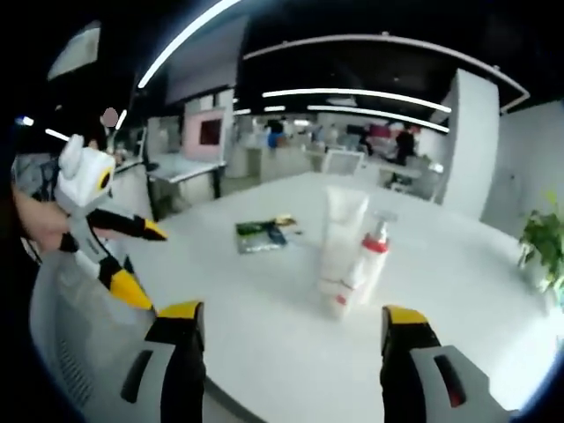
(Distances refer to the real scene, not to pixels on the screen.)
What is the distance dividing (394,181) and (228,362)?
254.9 centimetres

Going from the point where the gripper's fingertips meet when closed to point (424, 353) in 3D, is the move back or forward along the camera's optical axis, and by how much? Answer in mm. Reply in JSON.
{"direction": "back", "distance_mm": 83}

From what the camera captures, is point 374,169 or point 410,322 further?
point 374,169

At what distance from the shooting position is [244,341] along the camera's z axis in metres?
0.216

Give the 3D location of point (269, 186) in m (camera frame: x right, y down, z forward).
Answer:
(-0.118, -0.166, 0.897)

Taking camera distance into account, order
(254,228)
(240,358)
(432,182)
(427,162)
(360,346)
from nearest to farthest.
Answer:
(240,358)
(360,346)
(254,228)
(432,182)
(427,162)

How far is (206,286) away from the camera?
0.993 feet

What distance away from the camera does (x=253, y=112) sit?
4079 millimetres

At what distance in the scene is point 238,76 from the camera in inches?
18.29

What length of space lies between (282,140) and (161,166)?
8.449 feet

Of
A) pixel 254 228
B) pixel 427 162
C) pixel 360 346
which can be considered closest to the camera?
pixel 360 346

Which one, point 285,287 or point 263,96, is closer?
point 285,287

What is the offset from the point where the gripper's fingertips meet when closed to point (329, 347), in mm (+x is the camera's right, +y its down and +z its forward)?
(39, 123, 87)

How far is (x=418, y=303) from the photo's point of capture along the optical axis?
27.6 centimetres

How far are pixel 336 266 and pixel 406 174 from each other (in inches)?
95.67

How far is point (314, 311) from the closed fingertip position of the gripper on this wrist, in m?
0.175

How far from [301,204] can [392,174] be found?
205.6cm

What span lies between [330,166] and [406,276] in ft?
5.419

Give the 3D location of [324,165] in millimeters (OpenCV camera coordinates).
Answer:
(321, -565, 1839)

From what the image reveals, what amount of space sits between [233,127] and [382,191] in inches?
152.33

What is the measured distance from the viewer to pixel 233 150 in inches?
135.06

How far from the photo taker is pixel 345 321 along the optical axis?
257 millimetres

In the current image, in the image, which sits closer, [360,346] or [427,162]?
[360,346]

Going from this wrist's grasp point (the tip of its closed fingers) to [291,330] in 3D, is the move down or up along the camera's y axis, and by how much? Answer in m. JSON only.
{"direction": "down", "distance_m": 0.107}

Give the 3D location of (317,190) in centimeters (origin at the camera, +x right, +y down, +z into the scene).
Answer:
(11.5, -14.0, 87.2)

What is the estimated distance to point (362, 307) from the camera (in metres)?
0.280

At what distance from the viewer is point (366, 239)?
243 millimetres
